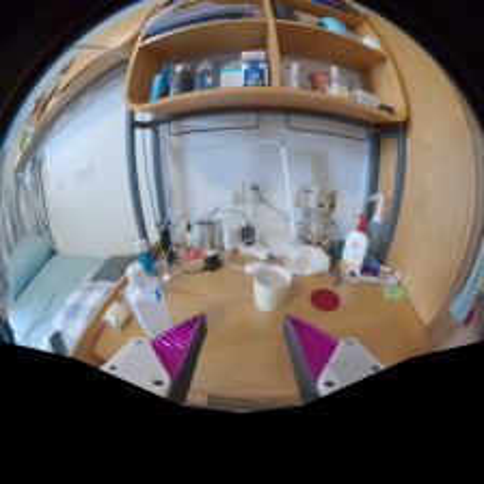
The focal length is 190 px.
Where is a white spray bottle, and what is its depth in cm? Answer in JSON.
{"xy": [374, 225], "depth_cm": 52.1}
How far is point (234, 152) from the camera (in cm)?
62.8
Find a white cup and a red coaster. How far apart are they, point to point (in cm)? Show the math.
White cup: pixel (269, 297), depth ≈ 40.5 cm
Red coaster: pixel (325, 299), depth ≈ 45.2 cm
Difference in the image plane ≈ 16.3 cm
Depth difference = 45.2 - 40.5 = 4.7 cm
Distance = √(difference in the image plane² + depth difference²) = √(16.3² + 4.7²) = 17.0 cm
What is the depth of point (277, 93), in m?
0.328
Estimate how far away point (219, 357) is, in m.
0.321
